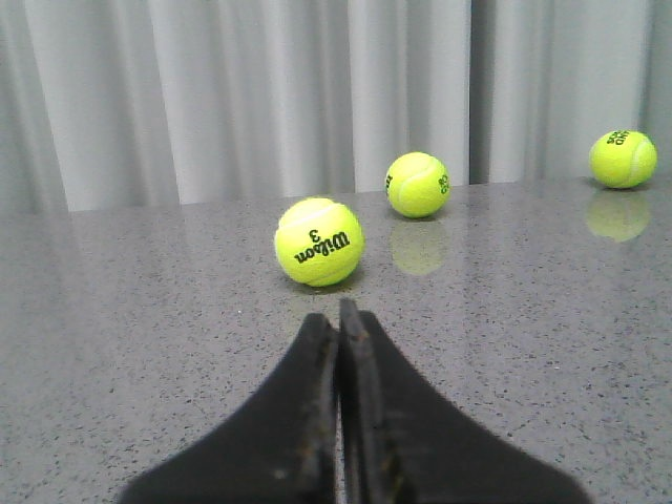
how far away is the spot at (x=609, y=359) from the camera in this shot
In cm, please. I'd say 28.2 cm.
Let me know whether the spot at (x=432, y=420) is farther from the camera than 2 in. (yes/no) Yes.
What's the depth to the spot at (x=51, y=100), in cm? 61.4 cm.
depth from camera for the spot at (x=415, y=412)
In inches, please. Roughly 3.0 in from the viewpoint.
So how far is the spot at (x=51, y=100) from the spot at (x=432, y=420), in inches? My estimate is 26.3 in.
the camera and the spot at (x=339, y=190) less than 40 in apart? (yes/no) Yes.
